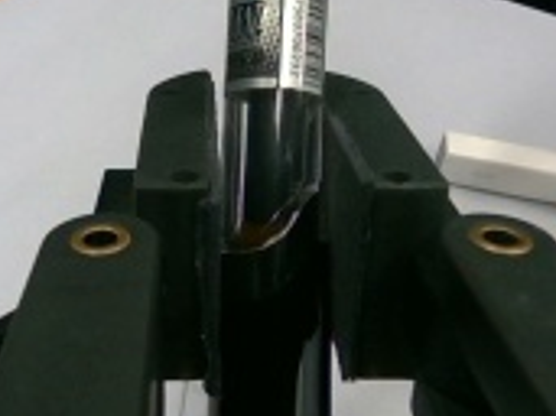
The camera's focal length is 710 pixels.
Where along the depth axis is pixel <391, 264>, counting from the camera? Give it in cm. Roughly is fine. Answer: 8 centimeters
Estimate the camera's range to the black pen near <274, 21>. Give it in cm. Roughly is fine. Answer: 8 centimeters
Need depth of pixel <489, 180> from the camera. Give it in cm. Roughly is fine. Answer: 35 centimeters
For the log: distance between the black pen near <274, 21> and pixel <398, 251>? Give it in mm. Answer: 28 millimeters
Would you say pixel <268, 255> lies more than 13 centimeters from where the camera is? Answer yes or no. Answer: no
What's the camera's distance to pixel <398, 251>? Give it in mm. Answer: 75 millimeters
